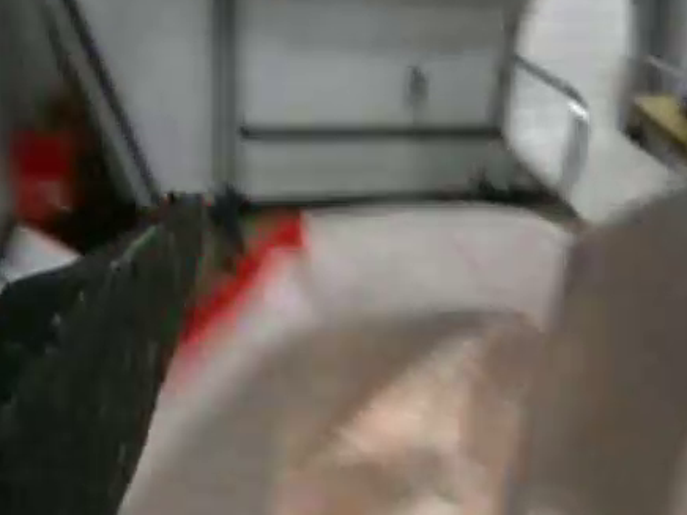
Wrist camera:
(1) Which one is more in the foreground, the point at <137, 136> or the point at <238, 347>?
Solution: The point at <238, 347>.
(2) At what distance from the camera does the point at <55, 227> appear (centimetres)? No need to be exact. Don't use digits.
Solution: Two hundred forty-seven centimetres.
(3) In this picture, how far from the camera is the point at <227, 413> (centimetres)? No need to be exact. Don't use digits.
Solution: Twenty-four centimetres.
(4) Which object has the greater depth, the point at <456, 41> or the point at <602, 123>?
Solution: The point at <456, 41>.
